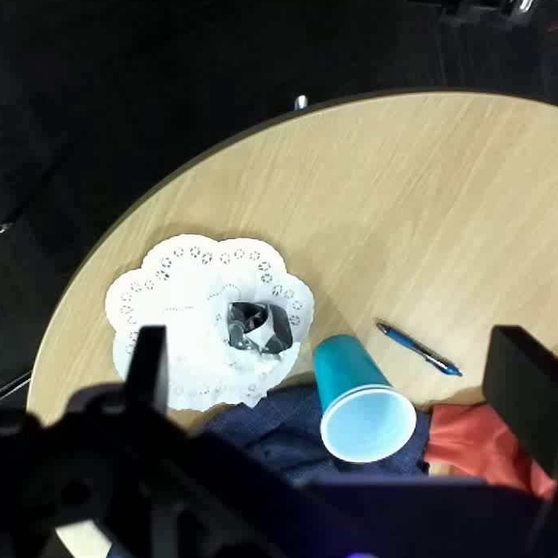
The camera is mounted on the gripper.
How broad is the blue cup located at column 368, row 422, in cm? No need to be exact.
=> The blue cup located at column 368, row 422 has a width of 8 centimeters.
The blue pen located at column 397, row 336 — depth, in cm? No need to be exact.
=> The blue pen located at column 397, row 336 has a depth from the camera of 69 centimeters.
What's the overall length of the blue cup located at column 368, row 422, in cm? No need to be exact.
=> At full length, the blue cup located at column 368, row 422 measures close to 13 centimeters.
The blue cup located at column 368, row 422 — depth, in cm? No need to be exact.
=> The camera sees the blue cup located at column 368, row 422 at a depth of 65 centimeters.
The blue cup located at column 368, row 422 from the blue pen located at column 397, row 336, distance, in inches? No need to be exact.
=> The estimated distance from the blue pen located at column 397, row 336 to the blue cup located at column 368, row 422 is 4 inches.
